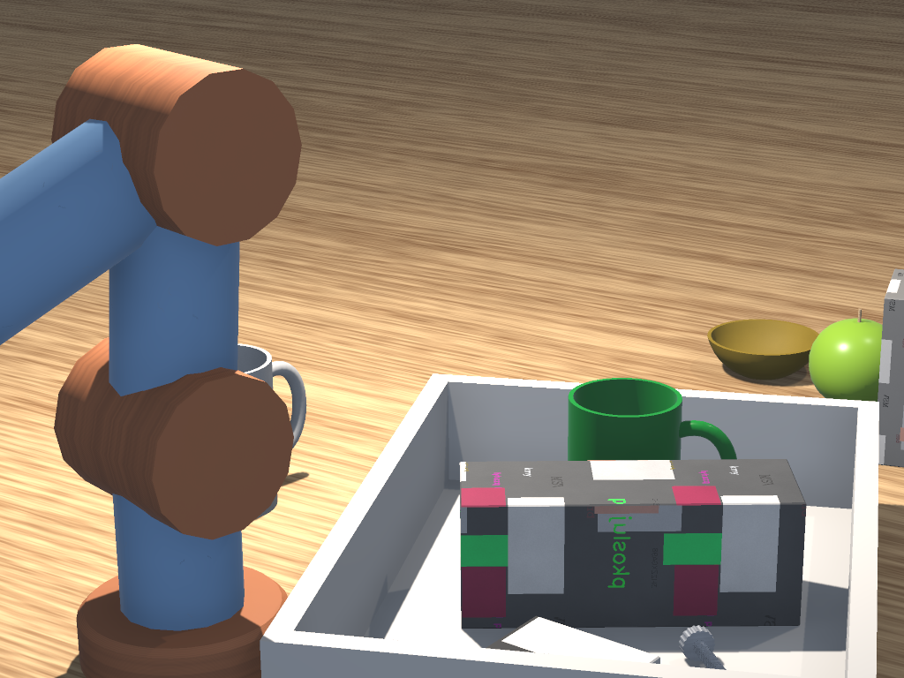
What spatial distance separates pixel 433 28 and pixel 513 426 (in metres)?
1.865

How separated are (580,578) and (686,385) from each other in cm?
43.3

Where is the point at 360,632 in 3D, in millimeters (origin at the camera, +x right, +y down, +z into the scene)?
(-52, 169, 1121)

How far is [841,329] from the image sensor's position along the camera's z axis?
57.50 inches

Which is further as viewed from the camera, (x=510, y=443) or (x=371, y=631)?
(x=510, y=443)

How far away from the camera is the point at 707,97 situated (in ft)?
8.460

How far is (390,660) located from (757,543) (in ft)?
0.864

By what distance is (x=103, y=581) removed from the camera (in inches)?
47.57

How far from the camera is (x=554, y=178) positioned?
2168 millimetres

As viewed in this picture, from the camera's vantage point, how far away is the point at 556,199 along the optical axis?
208.4cm

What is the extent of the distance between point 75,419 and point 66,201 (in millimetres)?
143

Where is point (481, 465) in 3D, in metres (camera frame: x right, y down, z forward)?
(0.018, 0.076, 1.168)

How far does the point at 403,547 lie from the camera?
1.220m

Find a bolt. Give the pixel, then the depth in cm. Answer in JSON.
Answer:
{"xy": [699, 646], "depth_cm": 108.6}

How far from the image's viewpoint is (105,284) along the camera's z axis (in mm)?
1803

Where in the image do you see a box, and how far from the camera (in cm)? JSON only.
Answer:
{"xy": [631, 543], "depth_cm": 111.9}

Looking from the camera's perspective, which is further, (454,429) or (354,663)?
(454,429)

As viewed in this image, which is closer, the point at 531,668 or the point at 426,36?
the point at 531,668

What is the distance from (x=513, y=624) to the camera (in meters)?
1.135
